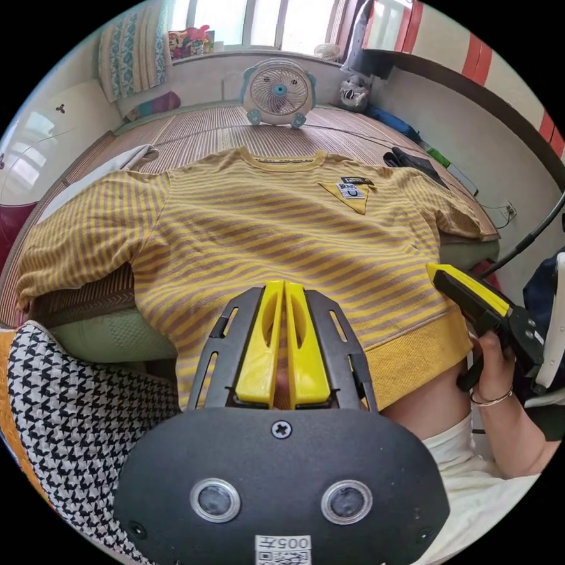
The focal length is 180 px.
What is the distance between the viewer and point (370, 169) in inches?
18.53

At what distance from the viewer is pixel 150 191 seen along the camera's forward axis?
0.281 m

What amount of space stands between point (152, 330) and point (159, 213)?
0.200m

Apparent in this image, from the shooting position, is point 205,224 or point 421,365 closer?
point 421,365

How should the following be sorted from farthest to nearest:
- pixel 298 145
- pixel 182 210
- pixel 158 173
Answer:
pixel 298 145
pixel 158 173
pixel 182 210

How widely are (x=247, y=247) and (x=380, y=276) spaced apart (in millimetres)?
202

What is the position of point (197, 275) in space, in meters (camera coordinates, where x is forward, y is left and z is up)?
(0.242, 0.122, 0.012)

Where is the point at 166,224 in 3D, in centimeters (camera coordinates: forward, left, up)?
(26.2, 19.7, 10.2)

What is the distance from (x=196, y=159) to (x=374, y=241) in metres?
0.520

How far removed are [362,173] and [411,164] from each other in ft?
0.859

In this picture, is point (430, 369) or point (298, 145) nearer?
point (430, 369)

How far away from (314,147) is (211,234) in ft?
1.698

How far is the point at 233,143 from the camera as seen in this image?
482 millimetres

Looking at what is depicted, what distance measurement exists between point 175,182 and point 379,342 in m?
0.501

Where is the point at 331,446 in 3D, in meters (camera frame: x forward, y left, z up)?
(0.039, -0.015, -0.049)

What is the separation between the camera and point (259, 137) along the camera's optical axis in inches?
20.59

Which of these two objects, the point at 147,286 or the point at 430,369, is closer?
the point at 430,369

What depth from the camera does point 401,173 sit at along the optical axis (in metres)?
0.450

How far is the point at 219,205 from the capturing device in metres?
0.310

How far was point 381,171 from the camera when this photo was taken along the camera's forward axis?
1.532ft

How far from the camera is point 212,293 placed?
19.9 centimetres

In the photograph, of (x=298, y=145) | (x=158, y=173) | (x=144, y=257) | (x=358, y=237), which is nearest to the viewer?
(x=144, y=257)

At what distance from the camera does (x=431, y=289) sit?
21.6cm
